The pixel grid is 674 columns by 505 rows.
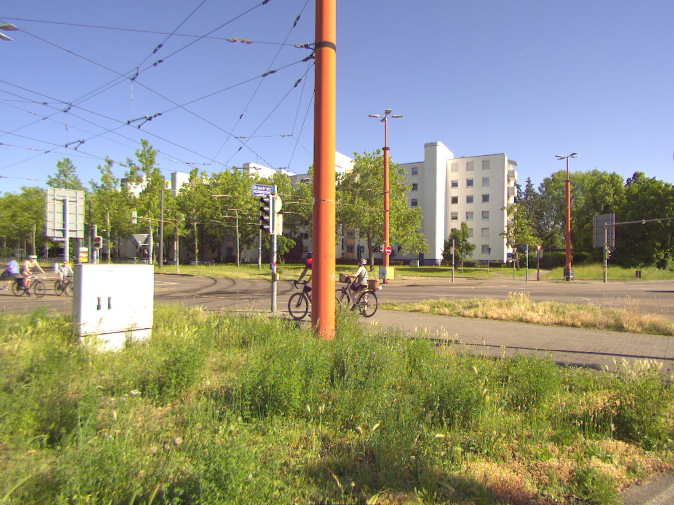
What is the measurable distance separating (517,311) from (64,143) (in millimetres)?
15900

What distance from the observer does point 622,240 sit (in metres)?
57.7

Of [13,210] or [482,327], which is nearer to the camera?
[482,327]

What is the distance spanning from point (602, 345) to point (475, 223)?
218 feet

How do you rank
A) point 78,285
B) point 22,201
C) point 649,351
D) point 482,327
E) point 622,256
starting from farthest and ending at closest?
point 22,201, point 622,256, point 482,327, point 649,351, point 78,285

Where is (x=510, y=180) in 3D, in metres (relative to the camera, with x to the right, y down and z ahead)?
(33.42, -13.34, 79.03)

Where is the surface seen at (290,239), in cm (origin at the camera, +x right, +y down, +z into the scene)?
(-864, -234, 7673)

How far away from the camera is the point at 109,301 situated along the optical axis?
689 centimetres

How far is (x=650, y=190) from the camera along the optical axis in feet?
185

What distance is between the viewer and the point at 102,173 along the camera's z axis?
167 feet

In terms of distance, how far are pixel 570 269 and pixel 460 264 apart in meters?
14.7

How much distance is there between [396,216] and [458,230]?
35.0 feet

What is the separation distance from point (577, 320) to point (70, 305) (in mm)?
10808

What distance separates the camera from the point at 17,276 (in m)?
19.3

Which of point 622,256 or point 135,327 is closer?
point 135,327

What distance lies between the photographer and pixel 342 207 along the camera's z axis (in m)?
53.5

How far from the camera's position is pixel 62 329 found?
6.45 meters

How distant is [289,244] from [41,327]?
70.5 m

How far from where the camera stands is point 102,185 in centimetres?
5067

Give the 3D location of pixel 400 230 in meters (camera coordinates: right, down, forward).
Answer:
(8.28, -2.71, 53.33)

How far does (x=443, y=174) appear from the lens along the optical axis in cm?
7354

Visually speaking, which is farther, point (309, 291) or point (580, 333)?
point (580, 333)

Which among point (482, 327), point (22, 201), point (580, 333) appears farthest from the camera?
point (22, 201)
